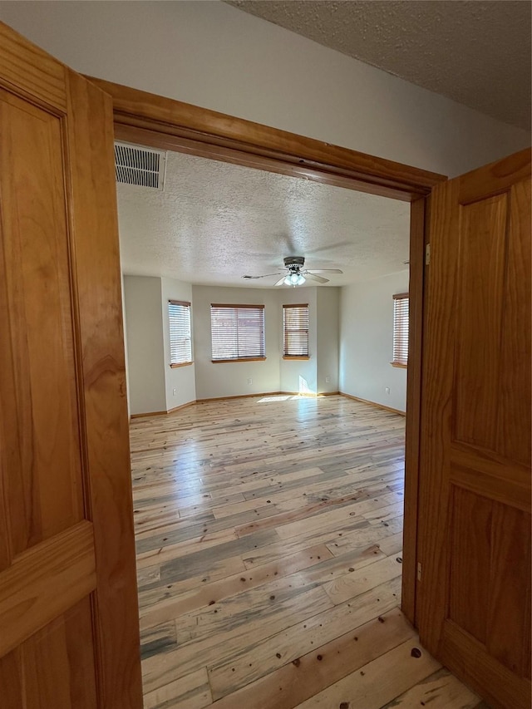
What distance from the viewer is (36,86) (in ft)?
2.01

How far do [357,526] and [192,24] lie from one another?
9.30 feet

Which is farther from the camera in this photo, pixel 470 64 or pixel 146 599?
pixel 146 599

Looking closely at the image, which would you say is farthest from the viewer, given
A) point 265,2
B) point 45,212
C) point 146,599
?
point 146,599

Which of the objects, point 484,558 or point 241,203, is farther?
point 241,203

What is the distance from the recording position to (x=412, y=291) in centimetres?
136

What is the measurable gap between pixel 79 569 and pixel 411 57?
6.29 ft

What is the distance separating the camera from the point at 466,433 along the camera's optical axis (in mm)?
1114

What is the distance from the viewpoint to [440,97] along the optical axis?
1.18 metres

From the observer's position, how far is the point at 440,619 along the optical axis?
1250 mm

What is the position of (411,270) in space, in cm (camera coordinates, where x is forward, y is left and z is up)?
(137, -71, 41)

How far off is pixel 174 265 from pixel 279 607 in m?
3.95

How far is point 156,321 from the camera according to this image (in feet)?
16.2

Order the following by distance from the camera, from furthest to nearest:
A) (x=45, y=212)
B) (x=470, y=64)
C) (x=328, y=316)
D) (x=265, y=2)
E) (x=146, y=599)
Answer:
(x=328, y=316)
(x=146, y=599)
(x=470, y=64)
(x=265, y=2)
(x=45, y=212)

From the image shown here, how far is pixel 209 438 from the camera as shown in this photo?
404 cm

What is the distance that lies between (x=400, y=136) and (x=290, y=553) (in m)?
2.41

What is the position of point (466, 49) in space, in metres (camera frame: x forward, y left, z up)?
(0.98, -0.70, 1.07)

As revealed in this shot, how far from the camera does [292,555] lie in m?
1.91

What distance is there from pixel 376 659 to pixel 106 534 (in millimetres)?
1411

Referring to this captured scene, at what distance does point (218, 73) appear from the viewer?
33.7 inches

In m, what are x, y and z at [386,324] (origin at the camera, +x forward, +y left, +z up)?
(5.12, -2.20, 0.55)

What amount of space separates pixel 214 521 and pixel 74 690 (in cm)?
164

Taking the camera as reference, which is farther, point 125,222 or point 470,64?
point 125,222
